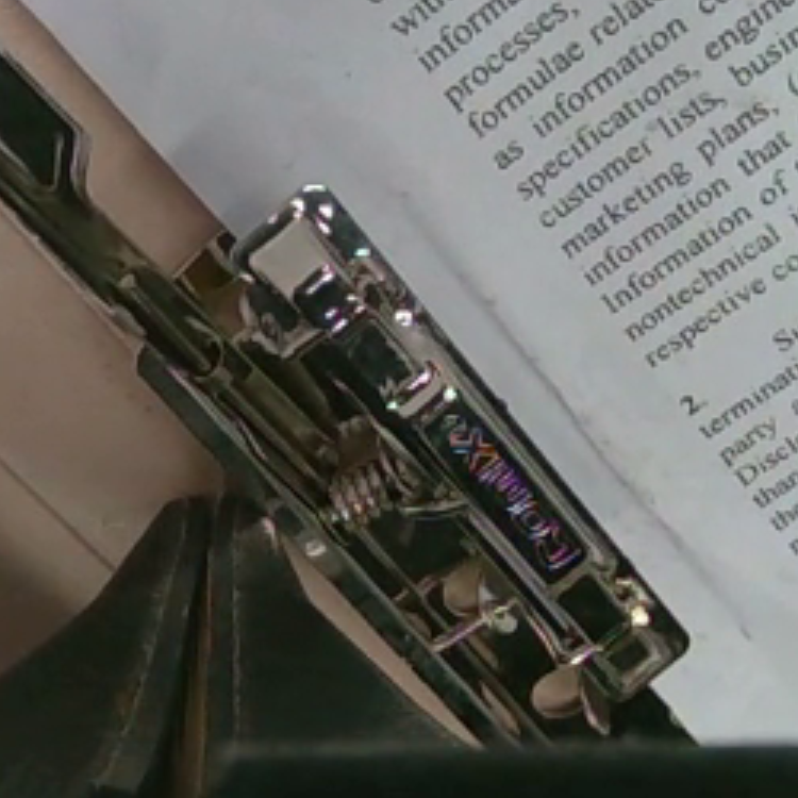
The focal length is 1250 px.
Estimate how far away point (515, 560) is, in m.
0.14
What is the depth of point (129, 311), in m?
0.13
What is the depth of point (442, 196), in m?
0.13
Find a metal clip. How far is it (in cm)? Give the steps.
Position in the image: (288, 349)
Endpoints: (217, 453), (406, 291)
Size in pixels = sqrt((406 - 217)^2 + (453 - 291)^2) = 249 px
Real size: about 2.7 cm
Distance from the camera = focal length * real size / size in pixels = 1250 * 2.7 / 249 = 13.6 cm
